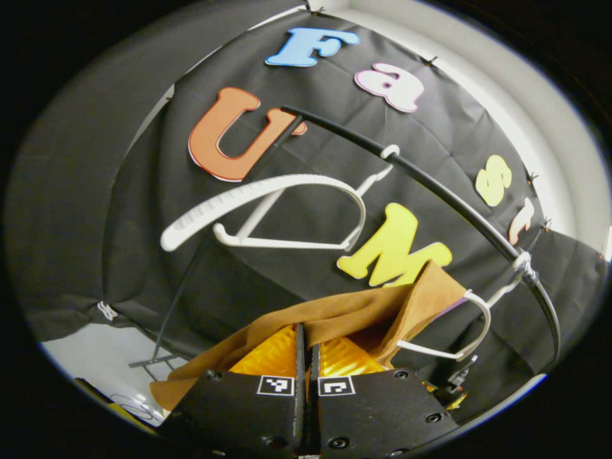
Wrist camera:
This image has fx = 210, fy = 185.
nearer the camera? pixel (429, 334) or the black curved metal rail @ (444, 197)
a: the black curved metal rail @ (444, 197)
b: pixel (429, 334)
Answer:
a
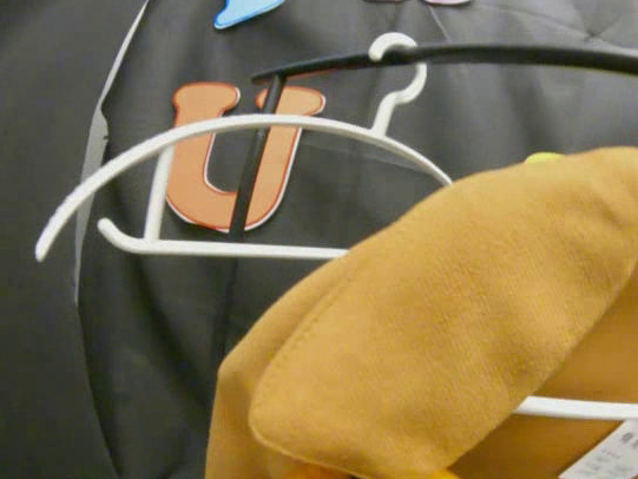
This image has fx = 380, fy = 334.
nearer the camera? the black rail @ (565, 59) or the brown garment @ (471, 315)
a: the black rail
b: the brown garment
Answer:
b
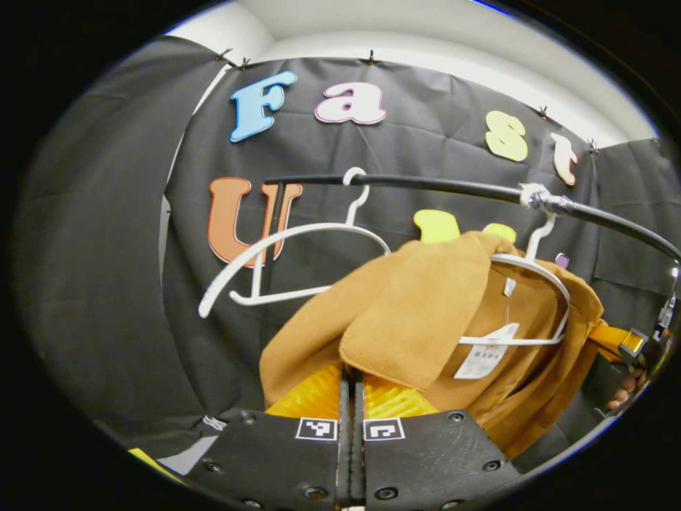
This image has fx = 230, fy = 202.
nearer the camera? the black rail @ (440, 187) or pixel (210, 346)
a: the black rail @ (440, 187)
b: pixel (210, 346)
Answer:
a
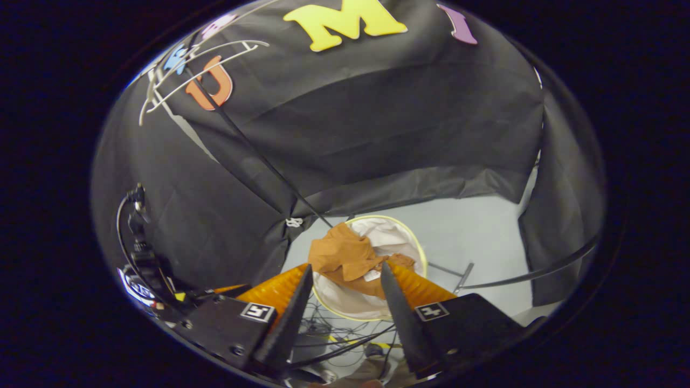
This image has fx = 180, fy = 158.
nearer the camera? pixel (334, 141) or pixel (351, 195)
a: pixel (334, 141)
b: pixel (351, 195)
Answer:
a
